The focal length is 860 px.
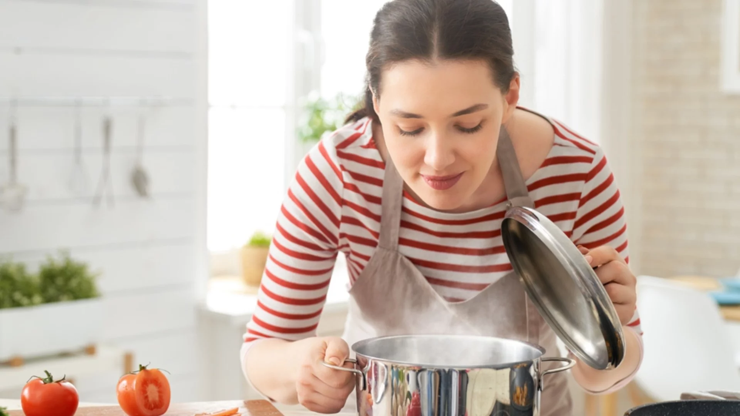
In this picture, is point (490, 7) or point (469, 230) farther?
point (469, 230)

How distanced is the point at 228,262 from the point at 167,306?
1.75ft

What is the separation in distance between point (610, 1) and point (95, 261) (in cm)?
250

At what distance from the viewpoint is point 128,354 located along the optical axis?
2510 mm

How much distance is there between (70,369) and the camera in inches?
86.2

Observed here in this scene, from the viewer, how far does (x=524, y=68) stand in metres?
3.72

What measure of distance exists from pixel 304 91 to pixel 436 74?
87.1 inches

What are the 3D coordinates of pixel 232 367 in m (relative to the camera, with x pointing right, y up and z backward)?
(-0.44, -0.51, -2.74)

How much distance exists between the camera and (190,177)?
8.92ft

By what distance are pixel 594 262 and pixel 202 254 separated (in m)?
1.91

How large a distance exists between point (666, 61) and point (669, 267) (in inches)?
37.4

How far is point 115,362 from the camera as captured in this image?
2320mm

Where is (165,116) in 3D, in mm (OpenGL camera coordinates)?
(-632, 281, -2648)

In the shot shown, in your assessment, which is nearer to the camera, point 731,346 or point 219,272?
point 731,346

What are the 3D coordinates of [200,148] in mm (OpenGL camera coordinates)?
(-553, 194, -2809)

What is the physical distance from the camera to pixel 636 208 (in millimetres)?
4051

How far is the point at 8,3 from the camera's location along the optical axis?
2.30 meters

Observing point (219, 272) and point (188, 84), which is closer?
point (188, 84)

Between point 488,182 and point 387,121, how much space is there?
311 millimetres

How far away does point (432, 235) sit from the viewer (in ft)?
4.50

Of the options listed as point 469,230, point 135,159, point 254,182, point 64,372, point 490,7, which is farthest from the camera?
point 254,182

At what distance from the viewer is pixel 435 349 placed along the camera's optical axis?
3.29ft

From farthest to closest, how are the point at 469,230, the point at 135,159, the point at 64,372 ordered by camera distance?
the point at 135,159 → the point at 64,372 → the point at 469,230
